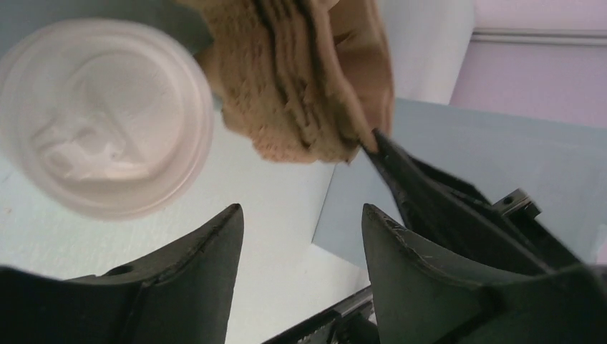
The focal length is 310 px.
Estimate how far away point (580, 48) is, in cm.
73.6
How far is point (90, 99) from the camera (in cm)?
13.6
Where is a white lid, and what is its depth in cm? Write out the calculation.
Location: (106, 100)
Opposite edges: (106, 19), (106, 218)
Span in pixels = 218 − 19 = 199 px
Real span ≈ 8.8 cm
Distance from the camera = focal length × real span ÷ span in pixels = 310 × 8.8 ÷ 199 = 13.7 cm
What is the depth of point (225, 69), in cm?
15.5
